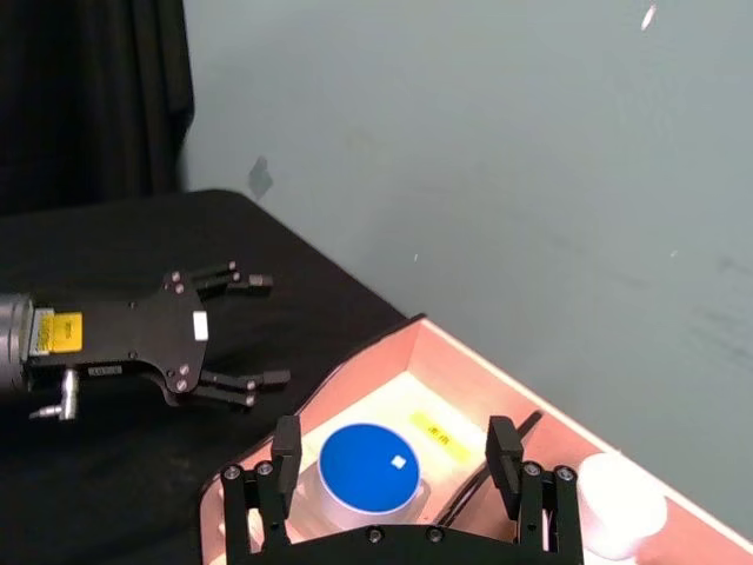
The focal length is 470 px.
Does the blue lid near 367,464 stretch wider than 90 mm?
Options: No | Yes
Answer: No
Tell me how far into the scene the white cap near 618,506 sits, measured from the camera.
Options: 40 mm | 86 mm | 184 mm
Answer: 184 mm
